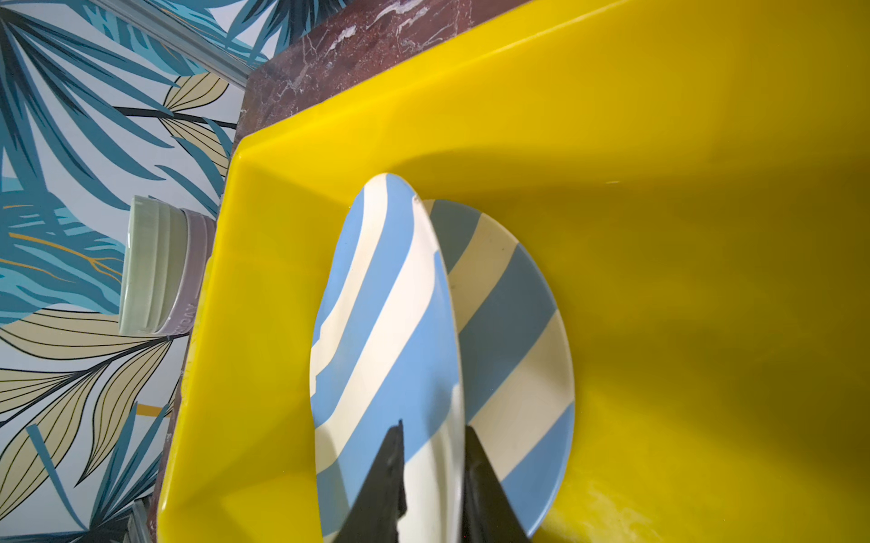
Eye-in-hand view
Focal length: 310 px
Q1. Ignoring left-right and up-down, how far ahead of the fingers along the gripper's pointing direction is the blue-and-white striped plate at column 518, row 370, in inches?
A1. 2.0

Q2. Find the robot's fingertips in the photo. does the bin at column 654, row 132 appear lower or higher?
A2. higher

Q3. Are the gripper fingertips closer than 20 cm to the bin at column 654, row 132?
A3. yes

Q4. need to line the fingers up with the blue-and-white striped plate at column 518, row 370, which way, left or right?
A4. right

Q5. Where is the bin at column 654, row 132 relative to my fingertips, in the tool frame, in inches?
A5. 3.3 right, then 3.1 up, then 2.2 forward

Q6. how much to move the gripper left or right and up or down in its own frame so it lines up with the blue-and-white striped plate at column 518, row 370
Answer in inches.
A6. 1.8 right, then 1.0 down

